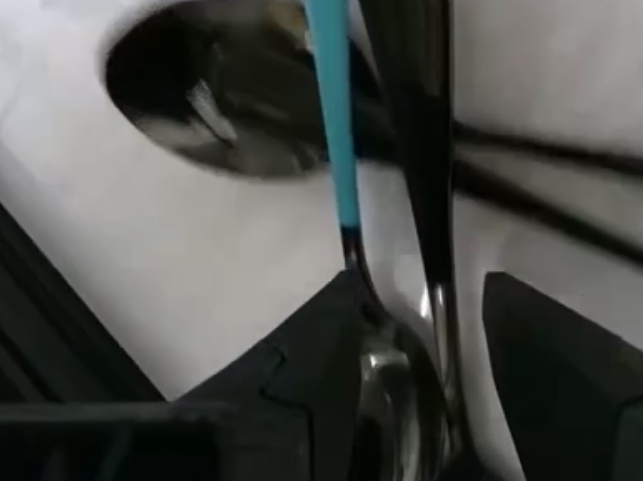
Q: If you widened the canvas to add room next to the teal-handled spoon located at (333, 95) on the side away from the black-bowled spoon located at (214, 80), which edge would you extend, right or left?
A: right
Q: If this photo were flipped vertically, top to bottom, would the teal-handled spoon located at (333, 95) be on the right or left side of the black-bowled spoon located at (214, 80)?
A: right
